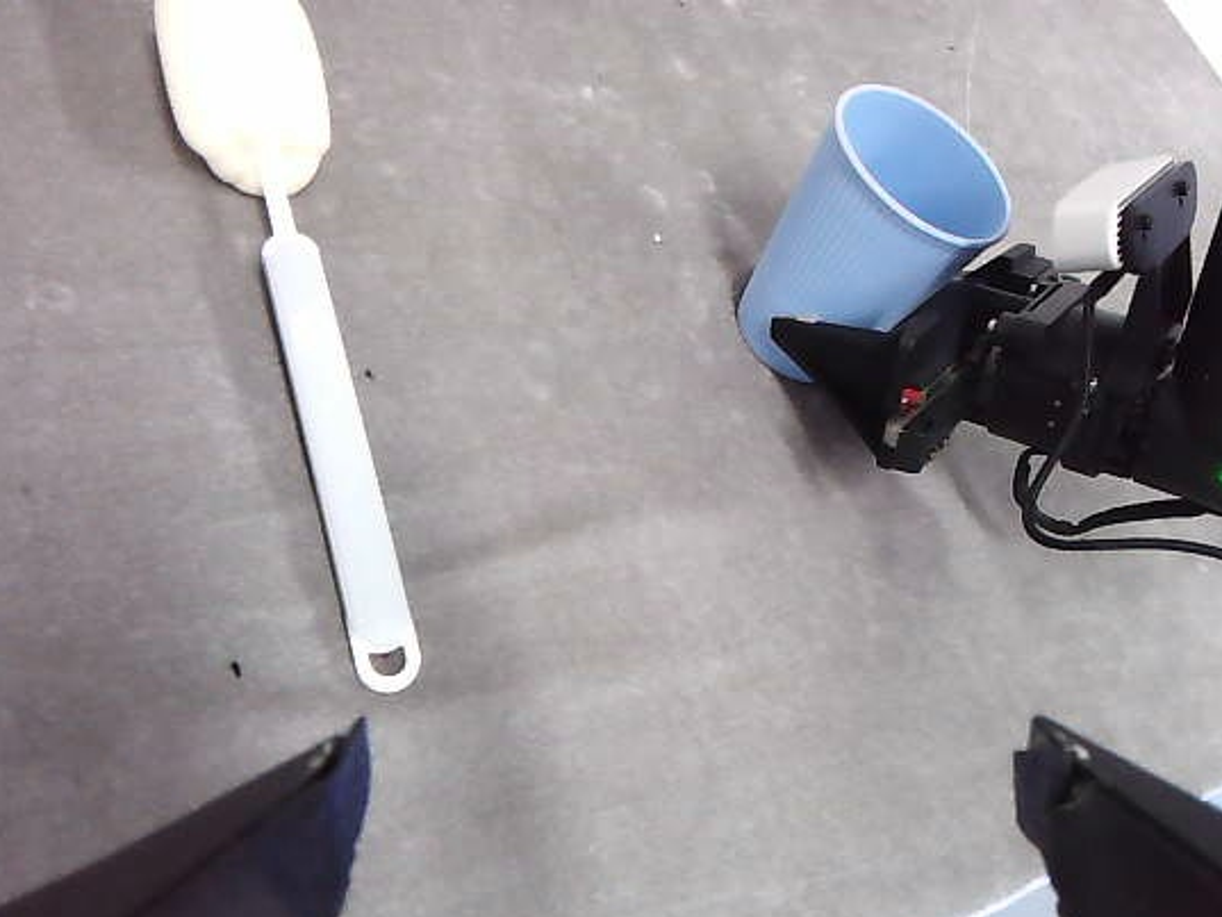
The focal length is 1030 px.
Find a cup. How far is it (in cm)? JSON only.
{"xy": [886, 208], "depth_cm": 35.8}
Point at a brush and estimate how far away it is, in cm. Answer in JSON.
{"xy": [326, 431], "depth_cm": 33.3}
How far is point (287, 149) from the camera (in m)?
0.368
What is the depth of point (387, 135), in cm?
43.1
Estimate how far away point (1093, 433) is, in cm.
38.4
